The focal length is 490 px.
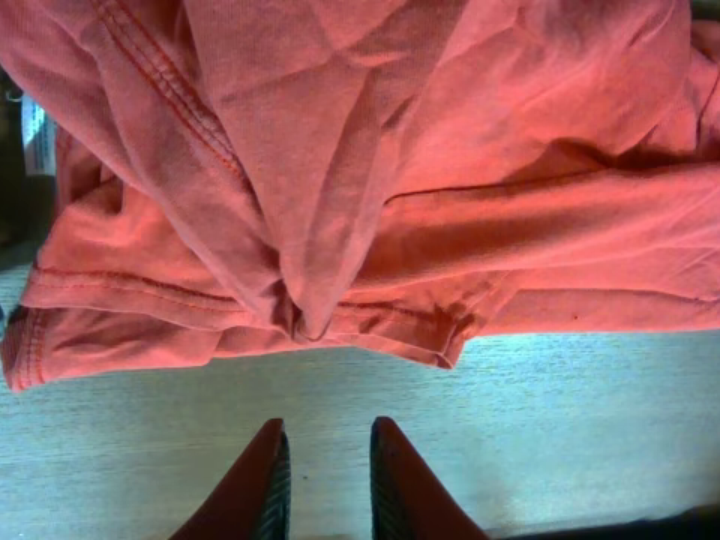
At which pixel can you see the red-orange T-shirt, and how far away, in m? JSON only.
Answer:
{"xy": [455, 179], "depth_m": 0.195}

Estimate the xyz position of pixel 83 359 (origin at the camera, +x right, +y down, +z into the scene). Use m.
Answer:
(-0.109, 0.035, 0.184)

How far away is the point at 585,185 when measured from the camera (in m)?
0.194

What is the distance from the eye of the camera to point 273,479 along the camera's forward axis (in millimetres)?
88

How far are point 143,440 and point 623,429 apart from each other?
1.021ft

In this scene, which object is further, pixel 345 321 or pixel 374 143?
pixel 345 321

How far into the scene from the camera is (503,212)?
0.667 feet

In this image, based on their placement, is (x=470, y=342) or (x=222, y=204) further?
(x=470, y=342)

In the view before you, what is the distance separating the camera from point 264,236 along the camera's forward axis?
0.148m

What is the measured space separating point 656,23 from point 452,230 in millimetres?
96

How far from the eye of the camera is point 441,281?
227mm

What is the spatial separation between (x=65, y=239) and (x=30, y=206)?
0.032 meters

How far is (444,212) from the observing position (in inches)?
7.96

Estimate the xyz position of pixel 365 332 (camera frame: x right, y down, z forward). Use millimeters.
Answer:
(2, 29, 226)

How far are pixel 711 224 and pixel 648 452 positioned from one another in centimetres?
22.1

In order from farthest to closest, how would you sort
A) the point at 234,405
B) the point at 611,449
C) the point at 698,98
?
the point at 611,449 → the point at 234,405 → the point at 698,98

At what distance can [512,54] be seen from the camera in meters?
0.151

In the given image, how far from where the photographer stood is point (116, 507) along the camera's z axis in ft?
0.922
